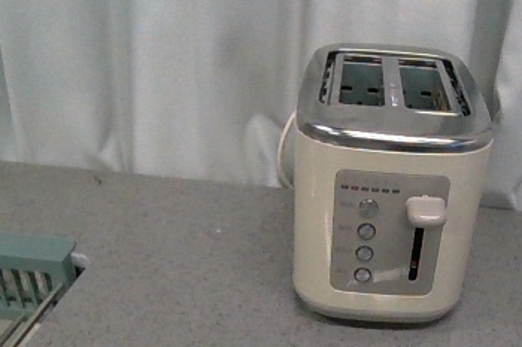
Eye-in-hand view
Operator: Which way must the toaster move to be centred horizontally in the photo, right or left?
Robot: Left
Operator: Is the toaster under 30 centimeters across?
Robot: Yes
